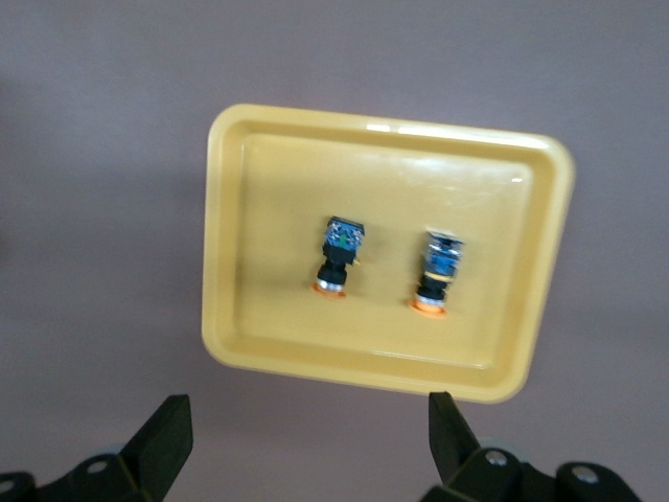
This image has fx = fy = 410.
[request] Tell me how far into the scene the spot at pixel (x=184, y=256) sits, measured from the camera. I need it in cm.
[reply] Approx. 43.4 cm
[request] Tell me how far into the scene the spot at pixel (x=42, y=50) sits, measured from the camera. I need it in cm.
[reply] Approx. 40.1 cm
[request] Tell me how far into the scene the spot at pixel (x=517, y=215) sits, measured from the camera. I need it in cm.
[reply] Approx. 39.3 cm
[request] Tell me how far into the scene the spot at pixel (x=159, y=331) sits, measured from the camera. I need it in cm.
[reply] Approx. 45.6 cm
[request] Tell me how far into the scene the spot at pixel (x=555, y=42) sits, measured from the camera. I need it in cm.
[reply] Approx. 35.6 cm
